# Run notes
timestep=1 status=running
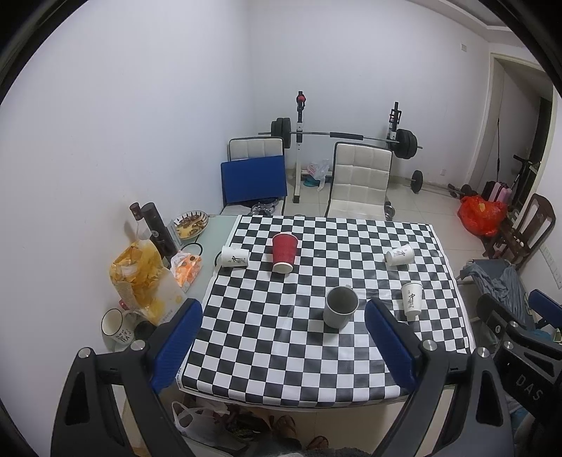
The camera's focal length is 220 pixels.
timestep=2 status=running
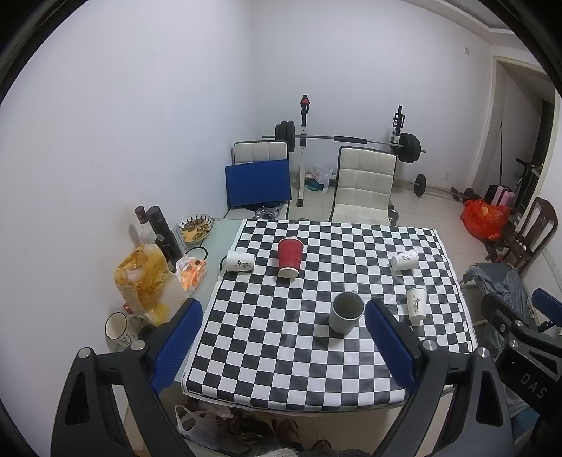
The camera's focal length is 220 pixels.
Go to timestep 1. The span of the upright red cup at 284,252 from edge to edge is 3 inches.
